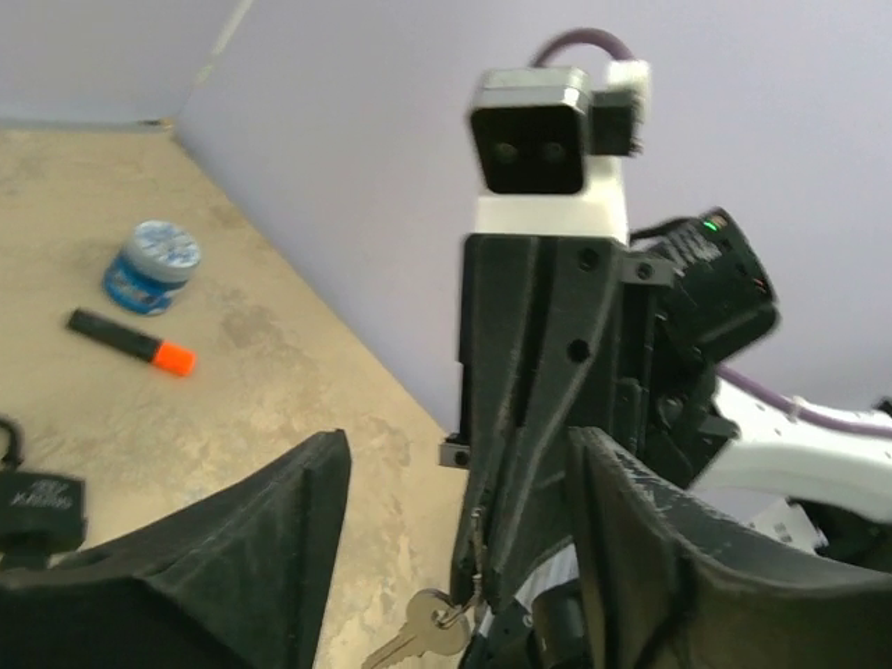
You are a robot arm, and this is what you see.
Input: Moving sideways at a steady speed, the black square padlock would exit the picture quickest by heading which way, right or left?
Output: left
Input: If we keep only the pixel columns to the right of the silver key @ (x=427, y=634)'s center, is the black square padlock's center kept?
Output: no
